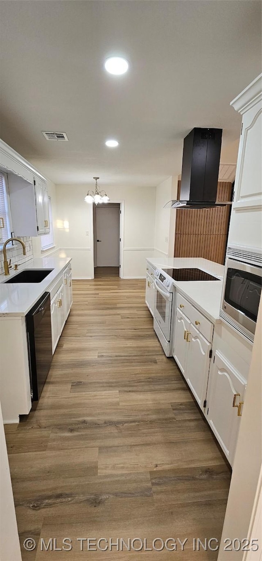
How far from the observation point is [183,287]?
2.50 m

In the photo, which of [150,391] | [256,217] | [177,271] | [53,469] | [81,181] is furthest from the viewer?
[81,181]

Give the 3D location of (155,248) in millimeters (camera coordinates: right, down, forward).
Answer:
(648, -860, 6648)

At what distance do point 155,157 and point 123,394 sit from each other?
309cm

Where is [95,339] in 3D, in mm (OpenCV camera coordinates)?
(-480, 798, 3385)

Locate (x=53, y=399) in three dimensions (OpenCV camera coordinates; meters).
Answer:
(-0.70, 1.07, 2.26)

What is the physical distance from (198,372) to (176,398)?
1.48ft

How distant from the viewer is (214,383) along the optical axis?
68.7 inches

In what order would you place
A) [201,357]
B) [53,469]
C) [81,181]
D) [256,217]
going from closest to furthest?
[256,217], [53,469], [201,357], [81,181]

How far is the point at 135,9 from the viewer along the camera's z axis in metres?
1.10

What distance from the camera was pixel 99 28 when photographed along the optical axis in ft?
3.99

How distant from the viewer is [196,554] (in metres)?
1.24

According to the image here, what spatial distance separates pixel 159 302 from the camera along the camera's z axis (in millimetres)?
3256

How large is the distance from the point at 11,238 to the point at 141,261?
428 centimetres

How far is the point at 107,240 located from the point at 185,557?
7.88 m

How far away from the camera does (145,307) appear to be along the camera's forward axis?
4.67 metres

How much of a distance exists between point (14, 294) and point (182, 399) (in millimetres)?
1779

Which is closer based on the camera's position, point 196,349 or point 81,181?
point 196,349

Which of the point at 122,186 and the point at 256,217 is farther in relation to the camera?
the point at 122,186

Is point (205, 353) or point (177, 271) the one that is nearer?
point (205, 353)

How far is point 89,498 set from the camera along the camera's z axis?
1457 mm

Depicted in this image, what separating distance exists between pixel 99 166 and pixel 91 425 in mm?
3762

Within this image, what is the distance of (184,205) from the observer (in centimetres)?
290
